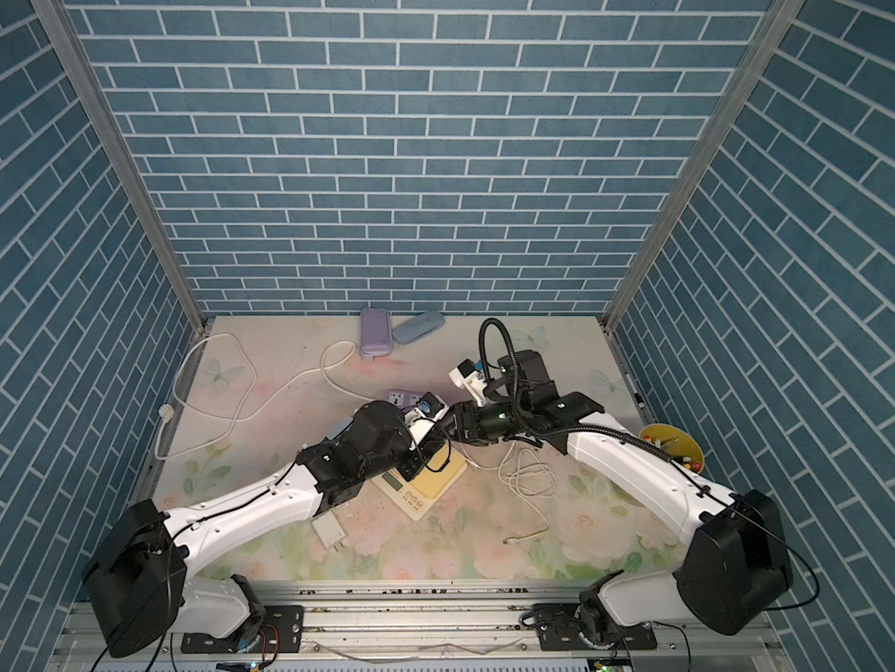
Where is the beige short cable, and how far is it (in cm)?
(542, 531), 85.6 cm
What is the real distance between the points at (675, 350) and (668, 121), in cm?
48.7
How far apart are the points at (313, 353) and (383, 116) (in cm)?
58.6
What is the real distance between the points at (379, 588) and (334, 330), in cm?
67.0
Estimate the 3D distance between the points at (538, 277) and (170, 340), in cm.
98.6
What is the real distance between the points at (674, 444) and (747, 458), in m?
0.114
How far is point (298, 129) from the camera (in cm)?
87.3
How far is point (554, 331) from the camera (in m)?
1.222
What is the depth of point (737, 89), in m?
0.793
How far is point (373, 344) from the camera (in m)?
1.140
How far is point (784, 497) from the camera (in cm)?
73.3
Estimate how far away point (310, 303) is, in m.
1.236
